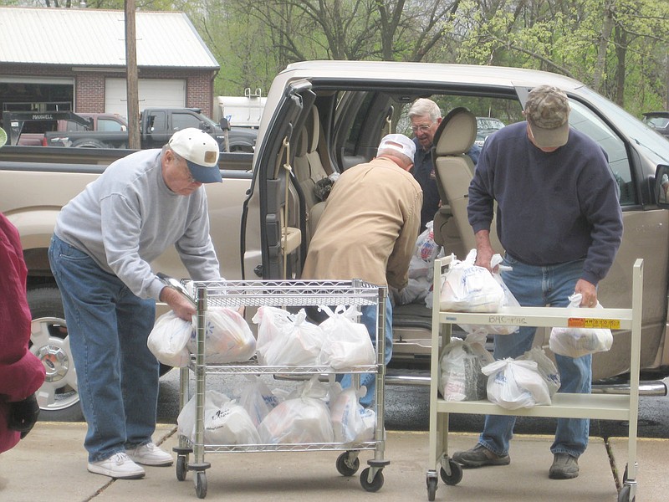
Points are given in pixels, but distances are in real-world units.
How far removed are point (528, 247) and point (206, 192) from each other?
1945 millimetres

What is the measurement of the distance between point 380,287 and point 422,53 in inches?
1277

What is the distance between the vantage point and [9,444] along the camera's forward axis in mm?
3400

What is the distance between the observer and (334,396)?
4.57m

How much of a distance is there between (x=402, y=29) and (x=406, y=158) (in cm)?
3228

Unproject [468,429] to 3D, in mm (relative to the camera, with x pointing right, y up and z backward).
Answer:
(835, -1110, -6090)

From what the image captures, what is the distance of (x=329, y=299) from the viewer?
438cm

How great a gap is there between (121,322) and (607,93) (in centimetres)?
3082

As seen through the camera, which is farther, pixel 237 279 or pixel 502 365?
pixel 237 279

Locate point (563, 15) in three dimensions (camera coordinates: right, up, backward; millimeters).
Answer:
(5706, 5873, -24438)

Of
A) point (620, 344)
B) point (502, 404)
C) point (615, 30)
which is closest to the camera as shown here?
point (502, 404)

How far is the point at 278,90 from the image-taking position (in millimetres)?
5527

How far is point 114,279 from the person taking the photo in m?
4.71

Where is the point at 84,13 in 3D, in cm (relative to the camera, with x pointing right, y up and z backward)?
(-1000, 950, -3925)

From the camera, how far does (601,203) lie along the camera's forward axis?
4.56 m

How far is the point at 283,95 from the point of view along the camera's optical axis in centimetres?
532

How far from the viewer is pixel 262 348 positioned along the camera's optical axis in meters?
4.41

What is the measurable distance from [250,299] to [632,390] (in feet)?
5.64

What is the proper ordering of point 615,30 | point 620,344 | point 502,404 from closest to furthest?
1. point 502,404
2. point 620,344
3. point 615,30

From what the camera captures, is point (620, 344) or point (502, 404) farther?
point (620, 344)

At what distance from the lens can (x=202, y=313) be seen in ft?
14.1

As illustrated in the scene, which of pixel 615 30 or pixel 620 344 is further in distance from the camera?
pixel 615 30

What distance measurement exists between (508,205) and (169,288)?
65.6 inches
